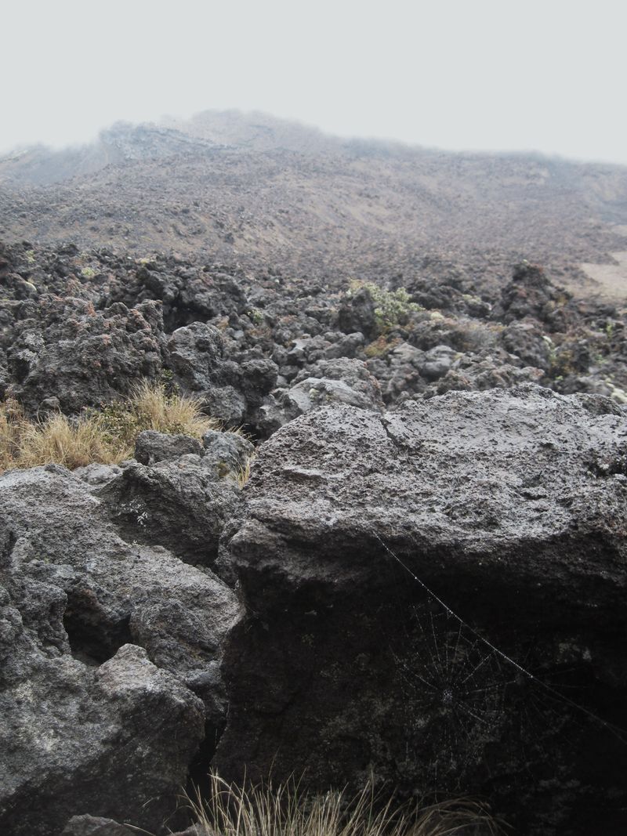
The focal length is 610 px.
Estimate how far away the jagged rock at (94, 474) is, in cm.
406.2
